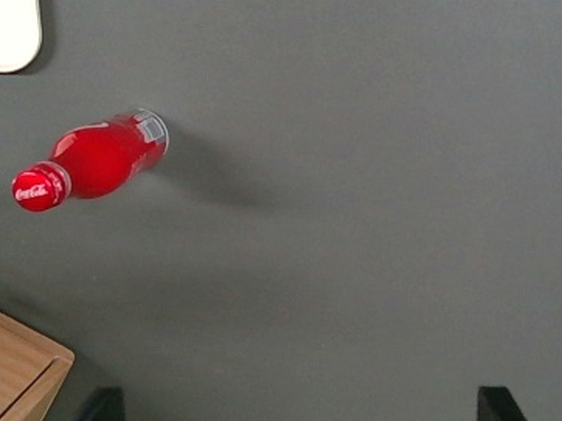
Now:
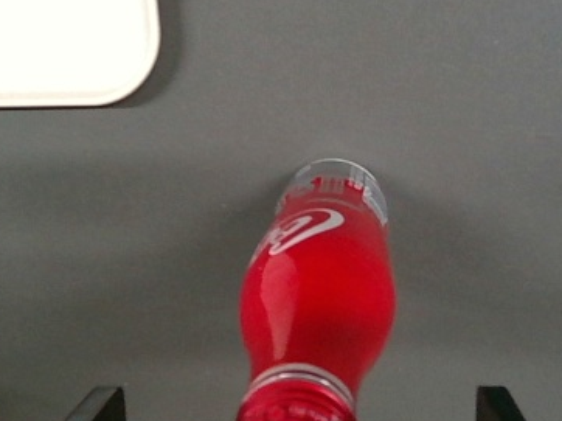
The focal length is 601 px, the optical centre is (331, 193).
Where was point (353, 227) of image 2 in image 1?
[112, 130]
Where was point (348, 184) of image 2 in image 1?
[133, 117]
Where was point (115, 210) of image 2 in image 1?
[18, 133]
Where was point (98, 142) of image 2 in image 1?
[8, 93]
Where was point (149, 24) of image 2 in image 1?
[37, 29]
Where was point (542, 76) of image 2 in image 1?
[252, 66]
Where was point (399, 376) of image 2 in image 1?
[184, 241]
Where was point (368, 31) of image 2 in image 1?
[156, 38]
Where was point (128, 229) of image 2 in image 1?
[25, 145]
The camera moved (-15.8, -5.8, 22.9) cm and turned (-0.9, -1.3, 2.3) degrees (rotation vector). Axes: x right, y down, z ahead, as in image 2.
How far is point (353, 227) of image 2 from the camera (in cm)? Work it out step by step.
Same point in image 1: (112, 130)
Lens distortion: small
With the camera's turn undone = (112, 130) rotated by (0.9, 1.3, -2.3) degrees = (124, 130)
Shift in x = 124 - 353 = -229 px
Pixels from centre = 124 - 331 = -207 px
Depth = (focal length * move right - pixels from centre * move ahead) / shift = (601 * (-15.8) - (-207) * 22.9) / (-229) = (-9495.8 - (-4740.3)) / (-229) = -4755.5 / (-229) = 20.8 cm
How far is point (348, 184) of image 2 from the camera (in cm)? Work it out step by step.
Same point in image 1: (133, 117)
Lens distortion: small
With the camera's turn undone = (133, 117) rotated by (0.9, 1.3, -2.3) degrees = (145, 116)
Shift in x = 145 - 348 = -203 px
Pixels from centre = 145 - 331 = -186 px
Depth = (focal length * move right - pixels from centre * move ahead) / shift = (601 * (-15.8) - (-186) * 22.9) / (-203) = (-9495.8 - (-4259.4)) / (-203) = -5236.4 / (-203) = 25.8 cm
